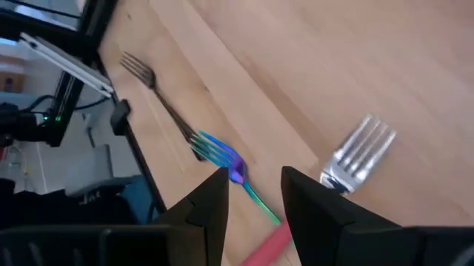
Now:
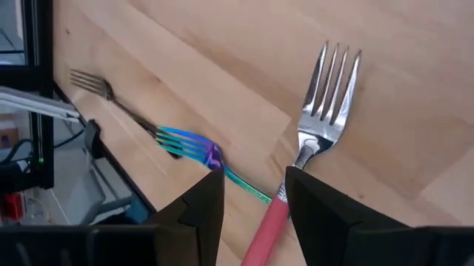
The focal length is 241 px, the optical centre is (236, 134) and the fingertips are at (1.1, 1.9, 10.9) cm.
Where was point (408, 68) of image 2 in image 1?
[428, 153]
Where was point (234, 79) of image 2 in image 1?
[276, 110]
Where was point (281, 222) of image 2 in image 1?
[282, 244]
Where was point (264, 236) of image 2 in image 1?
[262, 253]
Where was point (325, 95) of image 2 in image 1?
[355, 152]
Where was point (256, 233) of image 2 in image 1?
[257, 248]
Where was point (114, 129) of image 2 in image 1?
[143, 114]
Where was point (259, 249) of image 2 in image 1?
[255, 263]
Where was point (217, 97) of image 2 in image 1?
[256, 120]
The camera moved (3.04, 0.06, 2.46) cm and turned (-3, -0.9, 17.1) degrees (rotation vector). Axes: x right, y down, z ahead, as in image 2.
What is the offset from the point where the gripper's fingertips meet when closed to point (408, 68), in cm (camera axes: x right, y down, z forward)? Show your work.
In image 1: (428, 153)
Lens distortion: small
With the camera's turn undone = (428, 153) rotated by (3, 0.9, -17.1) degrees = (430, 82)
Shift in x = 430 − 408 = 22 px
Pixels from centre = 430 − 236 = 194 px
Depth = (focal length × move right − pixels from centre × move ahead) ÷ shift = (241 × 3.04 − 194 × 2.46) ÷ 22 = (732.64 − 477.24) ÷ 22 = 255.4 ÷ 22 = 11.6 cm
Right of the camera = (x − centre x) × depth ÷ focal length = (408 − 236) × 11.6 ÷ 241 = 8.3 cm
Down from the camera = (y − centre y) × depth ÷ focal length = (68 − 134) × 11.6 ÷ 241 = -3.2 cm
Offset = (right, down, depth) − fingertips = (8.3, -3.2, 11.6) − (1.1, 1.9, 10.9) = (7.2, -5.1, 0.7) cm
Would closing now pinch that exact spot? no
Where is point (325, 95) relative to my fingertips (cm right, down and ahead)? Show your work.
In image 1: (355, 152)
Lens distortion: small
With the camera's turn undone = (355, 152) rotated by (3, 0.9, -17.1) degrees = (358, 103)
Shift in x = 358 − 325 = 33 px
Pixels from centre = 358 − 236 = 122 px
Depth = (focal length × move right − pixels from centre × move ahead) ÷ shift = (241 × 3.04 − 122 × 2.46) ÷ 33 = (732.64 − 300.12) ÷ 33 = 432.52 ÷ 33 = 13.1 cm
Right of the camera = (x − centre x) × depth ÷ focal length = (325 − 236) × 13.1 ÷ 241 = 4.8 cm
Down from the camera = (y − centre y) × depth ÷ focal length = (95 − 134) × 13.1 ÷ 241 = -2.1 cm
Offset = (right, down, depth) − fingertips = (4.8, -2.1, 13.1) − (1.1, 1.9, 10.9) = (3.7, -4.0, 2.2) cm
Would closing now pinch that exact spot? no
